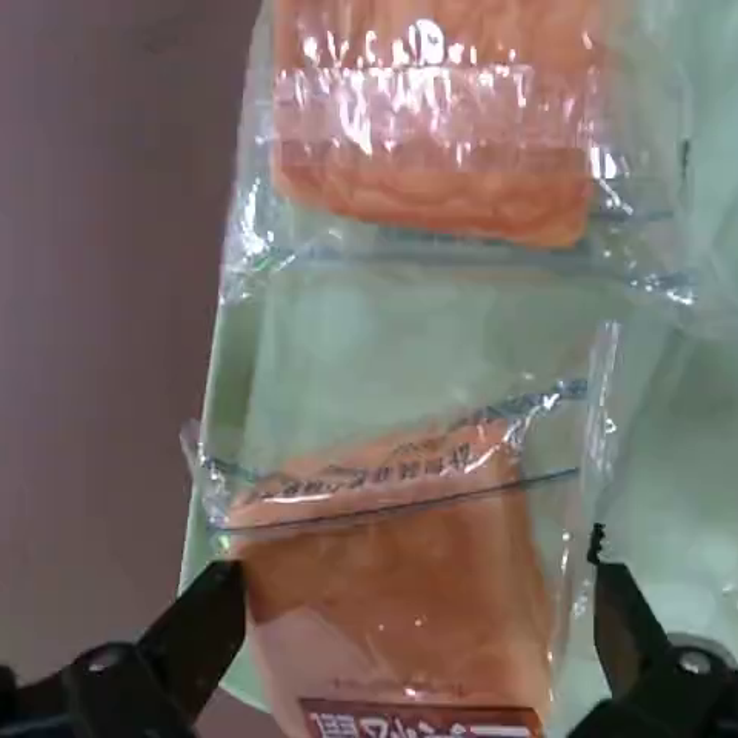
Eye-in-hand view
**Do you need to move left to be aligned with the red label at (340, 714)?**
Yes.

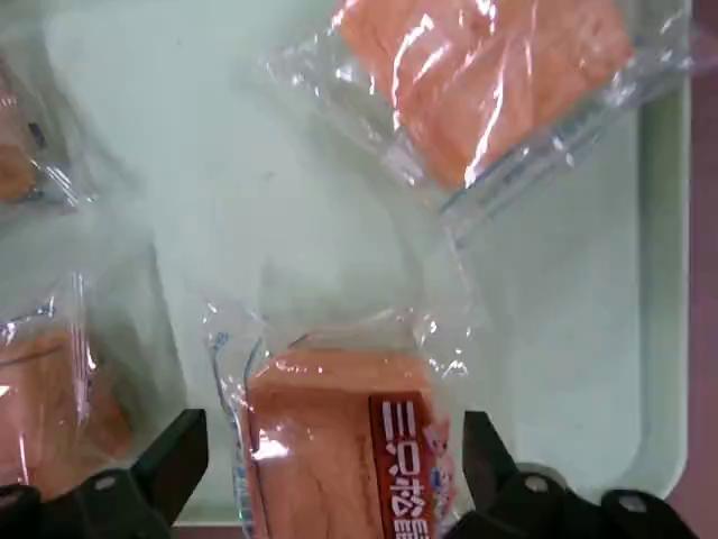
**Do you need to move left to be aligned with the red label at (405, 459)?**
No.

